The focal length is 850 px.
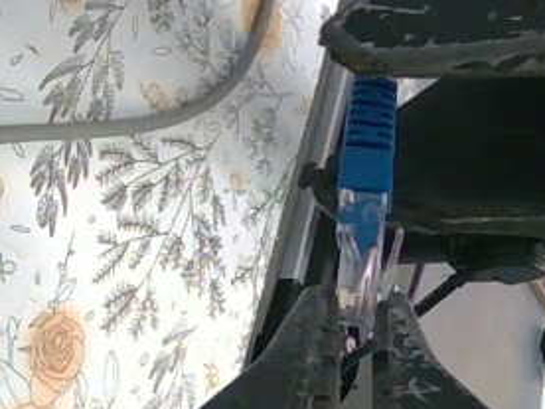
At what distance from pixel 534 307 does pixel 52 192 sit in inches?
26.24

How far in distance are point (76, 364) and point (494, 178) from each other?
0.692 ft

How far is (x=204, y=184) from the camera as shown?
16.05 inches

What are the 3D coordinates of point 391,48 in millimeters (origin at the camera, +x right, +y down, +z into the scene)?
(19, -25, 134)

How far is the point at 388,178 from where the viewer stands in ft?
0.471

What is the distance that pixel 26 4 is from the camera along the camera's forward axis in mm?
324

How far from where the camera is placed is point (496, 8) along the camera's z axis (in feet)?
0.455

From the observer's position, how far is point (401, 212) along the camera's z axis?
0.165 metres

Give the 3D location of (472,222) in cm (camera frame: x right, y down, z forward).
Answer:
(4.0, 0.4, 16.6)

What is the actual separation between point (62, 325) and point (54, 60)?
0.329 feet

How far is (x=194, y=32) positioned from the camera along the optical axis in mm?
411

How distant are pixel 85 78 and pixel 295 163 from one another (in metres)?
0.162

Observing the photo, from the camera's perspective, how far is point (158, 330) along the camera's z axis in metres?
0.372

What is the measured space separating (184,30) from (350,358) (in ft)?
1.024

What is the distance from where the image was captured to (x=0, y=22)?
314mm

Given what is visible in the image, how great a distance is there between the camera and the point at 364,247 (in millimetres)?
146

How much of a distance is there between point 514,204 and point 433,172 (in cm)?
1.7

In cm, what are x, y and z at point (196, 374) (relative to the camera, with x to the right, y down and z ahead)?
(-3.3, 7.7, 39.3)
